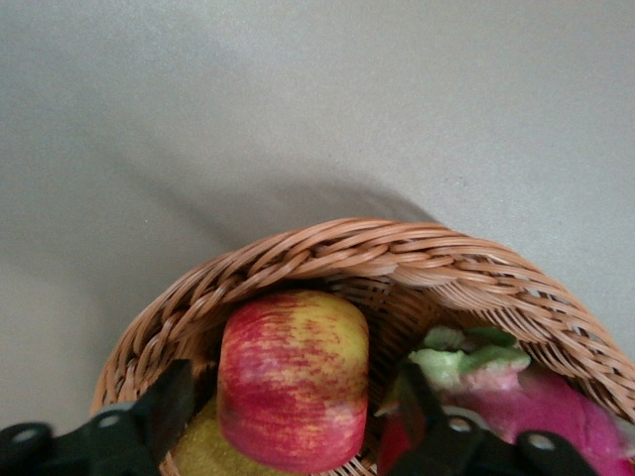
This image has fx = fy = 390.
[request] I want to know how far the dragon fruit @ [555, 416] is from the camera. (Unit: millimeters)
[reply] 137 millimeters
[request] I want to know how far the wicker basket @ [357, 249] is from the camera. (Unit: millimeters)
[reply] 140 millimeters
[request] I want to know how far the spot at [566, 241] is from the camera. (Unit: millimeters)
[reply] 209 millimeters
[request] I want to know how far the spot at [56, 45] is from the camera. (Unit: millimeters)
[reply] 181 millimeters
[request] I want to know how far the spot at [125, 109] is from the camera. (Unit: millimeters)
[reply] 189 millimeters
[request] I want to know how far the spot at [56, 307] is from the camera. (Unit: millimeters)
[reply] 214 millimeters
